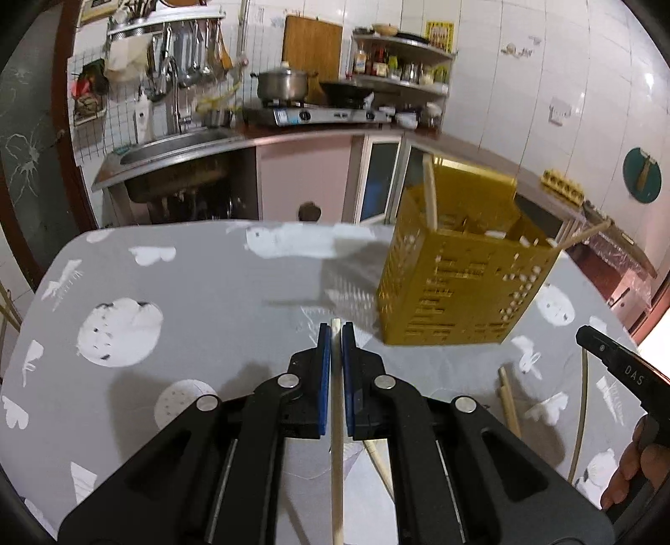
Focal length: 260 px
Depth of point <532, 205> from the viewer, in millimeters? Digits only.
965
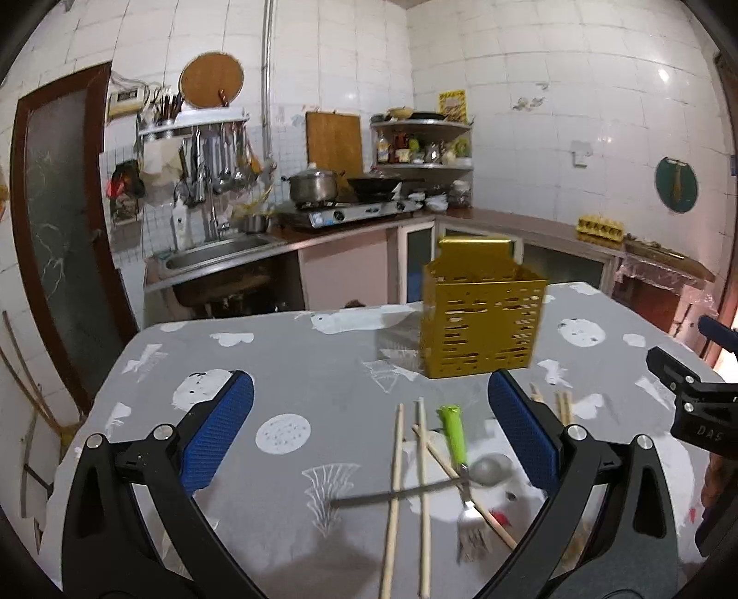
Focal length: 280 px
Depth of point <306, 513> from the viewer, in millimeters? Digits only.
184
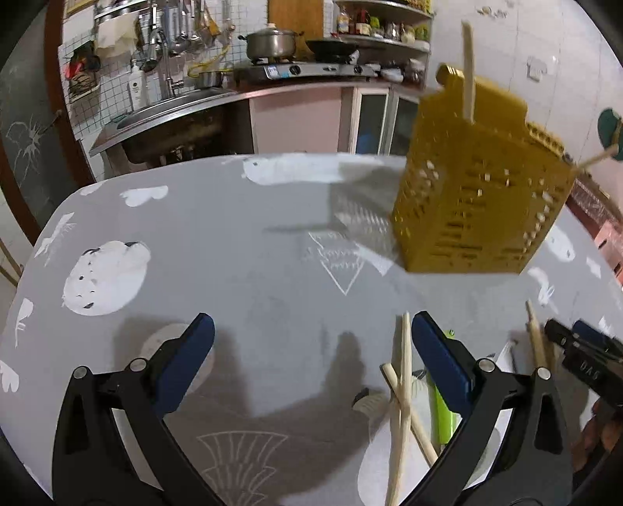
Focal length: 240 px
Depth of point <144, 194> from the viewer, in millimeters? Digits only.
253
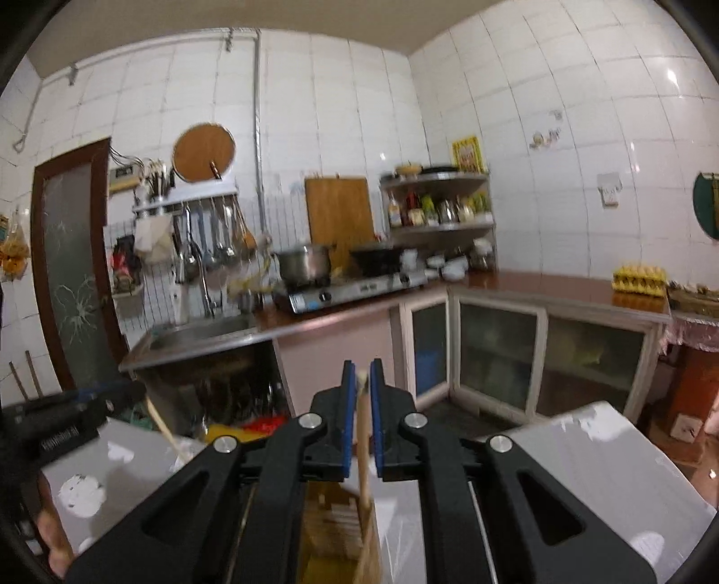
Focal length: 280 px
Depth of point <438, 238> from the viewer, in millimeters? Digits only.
1957
